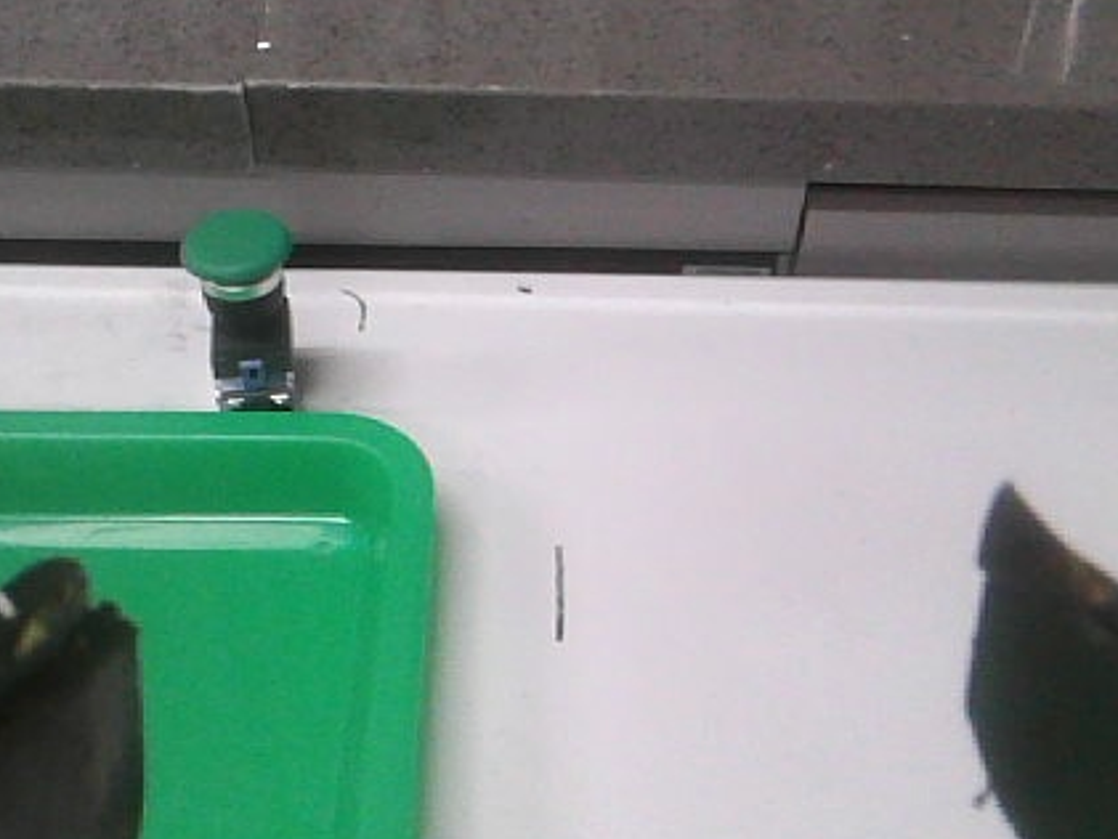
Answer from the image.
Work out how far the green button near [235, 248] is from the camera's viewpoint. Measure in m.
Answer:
0.455
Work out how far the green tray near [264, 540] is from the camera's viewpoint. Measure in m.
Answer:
0.450
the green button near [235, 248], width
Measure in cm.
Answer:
3.7
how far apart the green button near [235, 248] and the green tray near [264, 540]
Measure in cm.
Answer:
10.1
